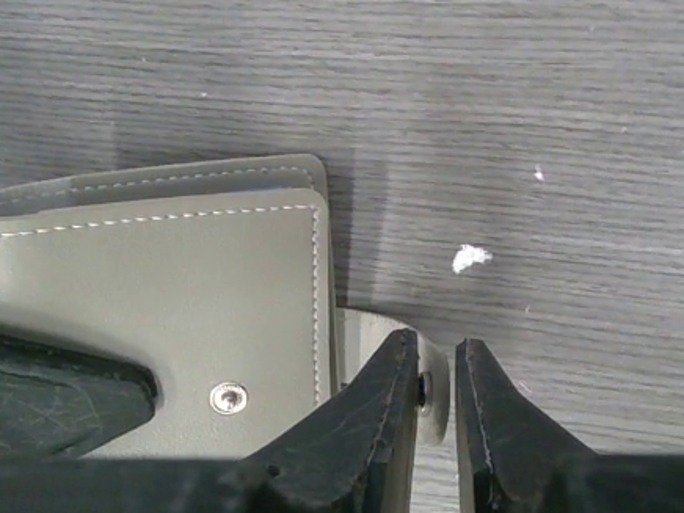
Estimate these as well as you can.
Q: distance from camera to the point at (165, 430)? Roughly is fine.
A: The depth is 7 in.
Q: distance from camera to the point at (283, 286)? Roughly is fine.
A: The depth is 6 in.
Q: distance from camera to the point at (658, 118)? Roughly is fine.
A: The depth is 6 in.
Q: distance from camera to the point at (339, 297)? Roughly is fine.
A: The depth is 7 in.
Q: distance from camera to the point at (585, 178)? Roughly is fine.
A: The depth is 6 in.
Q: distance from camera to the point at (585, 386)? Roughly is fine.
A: The depth is 7 in.
